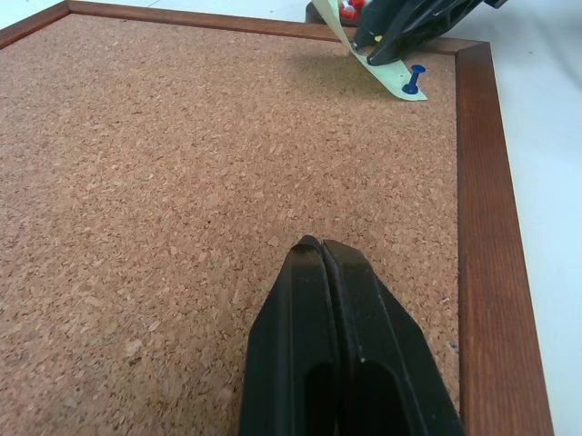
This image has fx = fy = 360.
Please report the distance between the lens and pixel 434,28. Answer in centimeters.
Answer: Somewhere near 18.2 cm.
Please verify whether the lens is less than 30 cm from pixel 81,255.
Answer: Yep
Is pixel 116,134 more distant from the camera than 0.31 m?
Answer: Nope
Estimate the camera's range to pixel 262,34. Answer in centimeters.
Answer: About 22.2 cm from the camera.
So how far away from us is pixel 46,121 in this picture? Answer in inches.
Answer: Estimated at 6.3 in.
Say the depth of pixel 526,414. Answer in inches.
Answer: I'd say 3.1 in.
